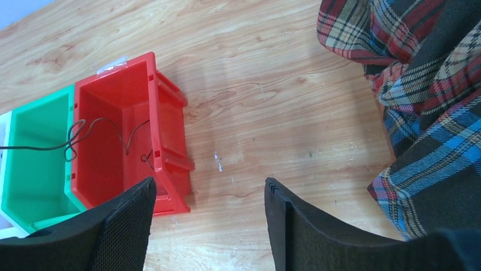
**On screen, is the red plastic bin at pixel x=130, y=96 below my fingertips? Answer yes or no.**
No.

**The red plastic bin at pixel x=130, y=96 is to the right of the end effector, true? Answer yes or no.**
No.

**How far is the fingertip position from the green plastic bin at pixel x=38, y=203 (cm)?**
Approx. 34.1 centimetres.

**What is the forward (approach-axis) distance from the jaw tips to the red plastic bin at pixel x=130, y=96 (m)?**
Approx. 0.214 metres.

